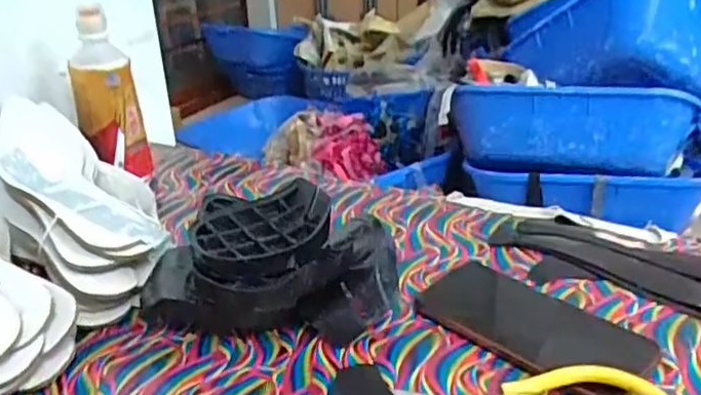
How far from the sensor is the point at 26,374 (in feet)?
1.491

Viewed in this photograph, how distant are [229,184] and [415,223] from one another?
23.5 centimetres

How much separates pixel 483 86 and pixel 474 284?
136.0 cm

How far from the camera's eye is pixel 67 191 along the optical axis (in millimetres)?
600

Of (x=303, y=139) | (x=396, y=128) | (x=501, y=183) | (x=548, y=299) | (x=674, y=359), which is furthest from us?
(x=396, y=128)

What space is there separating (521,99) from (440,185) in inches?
12.76

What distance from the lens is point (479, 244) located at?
2.033 feet

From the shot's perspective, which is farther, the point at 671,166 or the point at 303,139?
the point at 303,139

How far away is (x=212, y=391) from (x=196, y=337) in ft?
0.206

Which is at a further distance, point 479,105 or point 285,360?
point 479,105

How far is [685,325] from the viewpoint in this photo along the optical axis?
49.9 cm

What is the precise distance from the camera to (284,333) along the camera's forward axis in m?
0.511

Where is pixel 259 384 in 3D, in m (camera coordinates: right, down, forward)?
(-0.063, 0.128, 0.461)

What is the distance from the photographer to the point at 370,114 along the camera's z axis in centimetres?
267.9

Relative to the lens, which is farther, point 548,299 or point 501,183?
point 501,183

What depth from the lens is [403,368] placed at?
0.469 m

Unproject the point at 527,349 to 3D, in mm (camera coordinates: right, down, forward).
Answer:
(124, 107, 473)

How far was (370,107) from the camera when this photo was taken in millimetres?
2678

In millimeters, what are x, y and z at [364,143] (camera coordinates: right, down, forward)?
(45, -170, 2096)

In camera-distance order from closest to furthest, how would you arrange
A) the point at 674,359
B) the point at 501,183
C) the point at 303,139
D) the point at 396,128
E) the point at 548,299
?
1. the point at 674,359
2. the point at 548,299
3. the point at 501,183
4. the point at 303,139
5. the point at 396,128

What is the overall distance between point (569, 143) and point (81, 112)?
1.285 metres

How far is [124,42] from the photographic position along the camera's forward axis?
0.942 meters

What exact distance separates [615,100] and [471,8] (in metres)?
1.087
